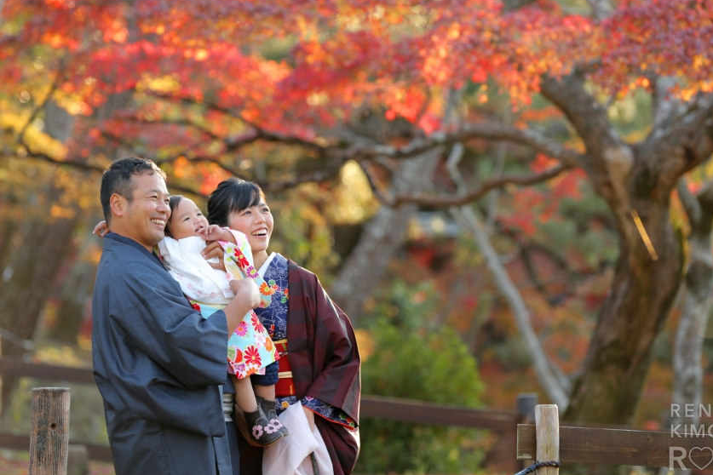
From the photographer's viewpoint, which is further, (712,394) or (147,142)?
(712,394)

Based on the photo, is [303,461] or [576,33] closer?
[303,461]

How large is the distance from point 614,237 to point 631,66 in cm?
1443

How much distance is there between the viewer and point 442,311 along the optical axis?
25.7 m

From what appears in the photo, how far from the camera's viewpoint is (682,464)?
5941 mm

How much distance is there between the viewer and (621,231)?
11.6 metres

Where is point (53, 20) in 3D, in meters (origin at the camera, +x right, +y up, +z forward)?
(-2.57, 1.84, 12.88)

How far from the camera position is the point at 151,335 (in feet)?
16.2

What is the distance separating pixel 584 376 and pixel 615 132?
196 cm

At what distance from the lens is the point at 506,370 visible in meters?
25.1

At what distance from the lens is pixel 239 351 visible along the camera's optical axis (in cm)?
528

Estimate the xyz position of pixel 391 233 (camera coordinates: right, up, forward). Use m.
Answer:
(0.44, 0.05, 19.23)

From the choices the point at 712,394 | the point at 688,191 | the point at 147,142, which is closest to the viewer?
the point at 688,191

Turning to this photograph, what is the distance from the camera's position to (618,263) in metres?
11.9

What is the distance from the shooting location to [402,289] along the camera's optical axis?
780 inches

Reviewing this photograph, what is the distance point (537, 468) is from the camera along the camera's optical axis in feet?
18.7

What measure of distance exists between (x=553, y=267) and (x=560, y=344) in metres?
2.62

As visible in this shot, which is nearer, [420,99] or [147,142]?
[420,99]

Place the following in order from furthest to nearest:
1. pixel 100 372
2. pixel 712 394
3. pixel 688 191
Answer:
pixel 712 394, pixel 688 191, pixel 100 372

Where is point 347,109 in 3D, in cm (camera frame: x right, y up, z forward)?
(-10, 150, 1770)

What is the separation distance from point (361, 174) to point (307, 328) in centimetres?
1790

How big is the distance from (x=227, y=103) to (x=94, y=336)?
37.3 ft

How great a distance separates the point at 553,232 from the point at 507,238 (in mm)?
1345
